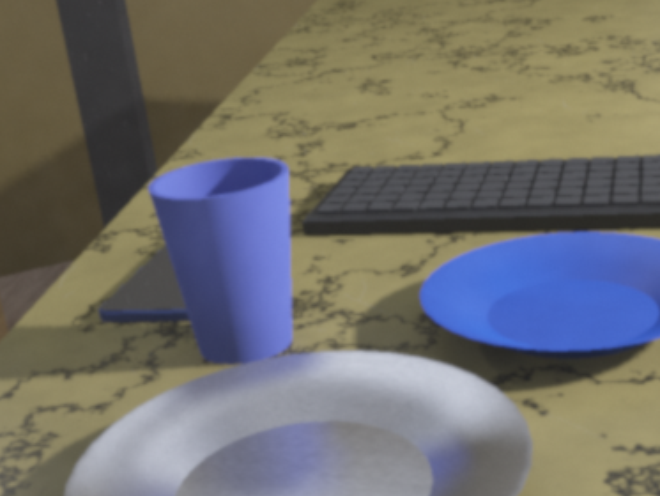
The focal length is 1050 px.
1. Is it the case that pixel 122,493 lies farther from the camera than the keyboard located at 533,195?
No
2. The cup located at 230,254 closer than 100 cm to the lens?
Yes
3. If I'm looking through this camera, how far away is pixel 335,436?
48.7 cm
